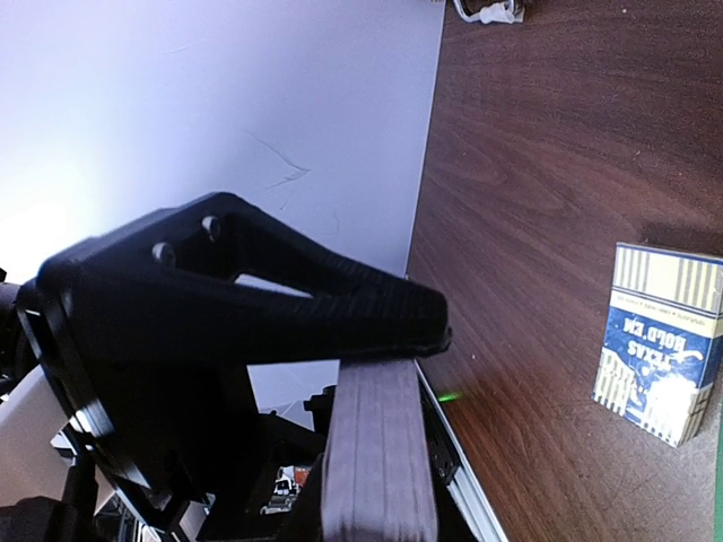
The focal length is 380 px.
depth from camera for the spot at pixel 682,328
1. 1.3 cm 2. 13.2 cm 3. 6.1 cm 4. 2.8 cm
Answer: 2
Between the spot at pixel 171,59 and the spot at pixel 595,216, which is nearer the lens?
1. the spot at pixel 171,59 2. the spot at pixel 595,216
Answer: 2
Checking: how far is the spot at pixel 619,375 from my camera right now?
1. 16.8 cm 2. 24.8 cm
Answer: 1
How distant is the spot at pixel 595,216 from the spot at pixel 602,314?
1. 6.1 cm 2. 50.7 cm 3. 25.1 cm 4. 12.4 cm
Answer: 1
